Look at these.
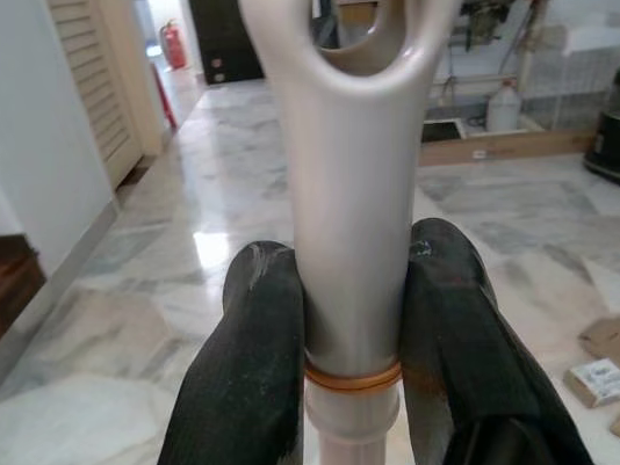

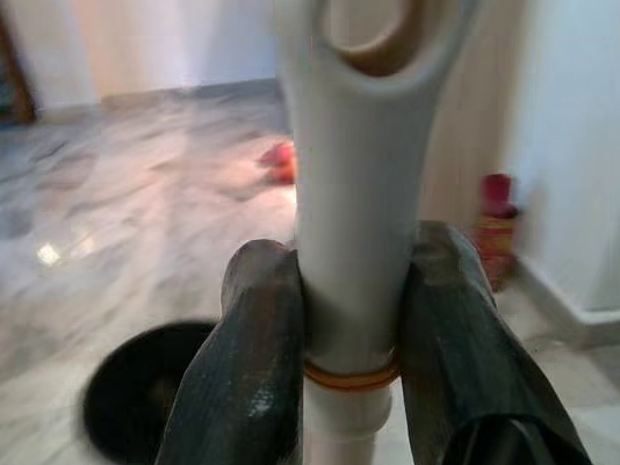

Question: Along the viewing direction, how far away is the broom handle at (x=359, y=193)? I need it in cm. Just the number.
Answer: 6.9

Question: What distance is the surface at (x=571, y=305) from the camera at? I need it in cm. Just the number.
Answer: 104.0

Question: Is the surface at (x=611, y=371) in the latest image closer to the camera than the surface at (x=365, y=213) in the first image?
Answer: No

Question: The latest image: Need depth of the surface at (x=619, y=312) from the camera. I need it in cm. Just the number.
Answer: 100.9

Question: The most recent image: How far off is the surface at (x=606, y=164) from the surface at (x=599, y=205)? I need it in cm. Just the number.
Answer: 8.4

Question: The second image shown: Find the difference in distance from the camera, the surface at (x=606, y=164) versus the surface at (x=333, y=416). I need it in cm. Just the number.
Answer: 80.1

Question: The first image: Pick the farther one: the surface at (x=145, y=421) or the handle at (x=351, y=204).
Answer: surface at (x=145, y=421)

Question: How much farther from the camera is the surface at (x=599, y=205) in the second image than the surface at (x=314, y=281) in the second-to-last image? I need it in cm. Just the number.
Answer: 84.9

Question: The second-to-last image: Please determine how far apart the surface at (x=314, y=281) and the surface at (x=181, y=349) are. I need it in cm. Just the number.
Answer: 118.8

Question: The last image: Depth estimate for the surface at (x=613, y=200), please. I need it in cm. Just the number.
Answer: 89.6

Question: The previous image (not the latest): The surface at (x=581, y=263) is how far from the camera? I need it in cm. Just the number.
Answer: 132.4

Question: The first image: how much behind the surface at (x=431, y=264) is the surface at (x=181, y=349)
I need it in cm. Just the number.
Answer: 110.1

